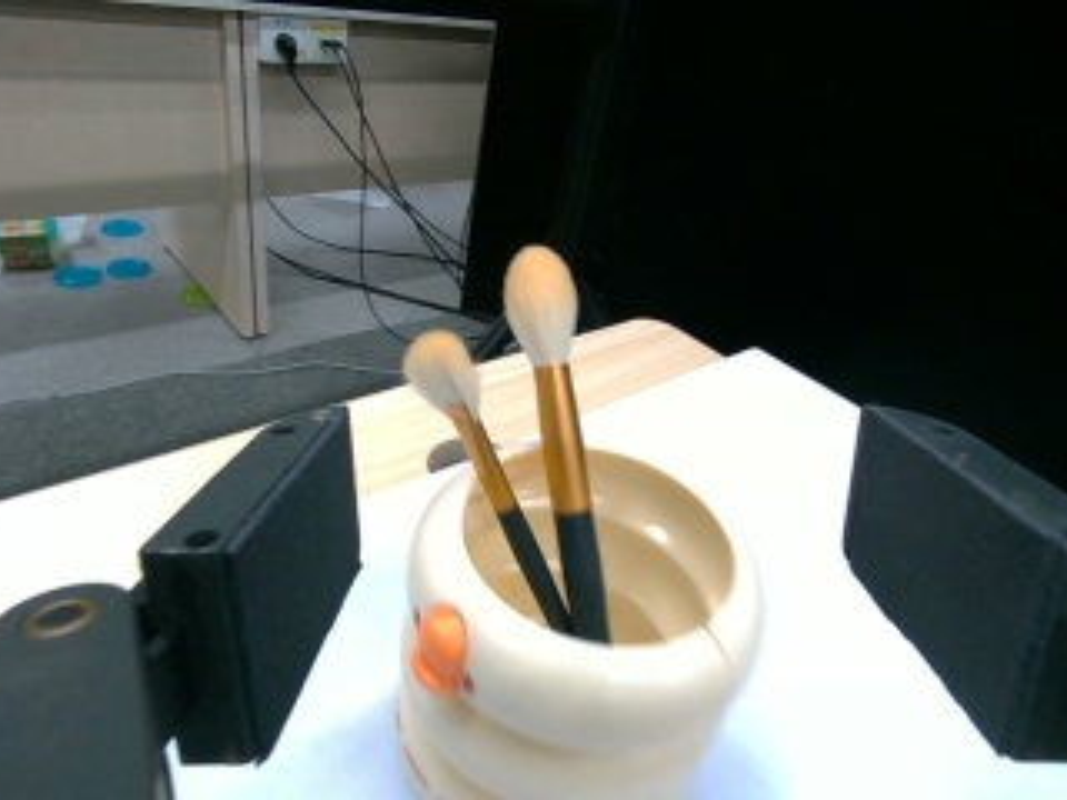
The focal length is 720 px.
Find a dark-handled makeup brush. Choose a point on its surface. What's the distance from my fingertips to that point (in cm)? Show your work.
Where the fingertips would meet: pixel (612, 442), depth ≈ 11.2 cm
Dark-handled makeup brush: pixel (538, 291), depth ≈ 21.1 cm
Ahead = object depth − fingertip depth = 21.1 − 11.2 = 9.9 cm
Right of the fingertips ≈ -1.2 cm
Down from the fingertips ≈ -3.8 cm
Straight-line distance = √(ahead² + right² + down²) = √(9.9² + (-1.2)² + (-3.8)²) = 10.7 cm
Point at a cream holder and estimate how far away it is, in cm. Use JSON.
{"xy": [545, 715], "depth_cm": 16.5}
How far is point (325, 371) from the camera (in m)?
1.582
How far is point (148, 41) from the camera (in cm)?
121.1
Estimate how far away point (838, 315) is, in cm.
106.4
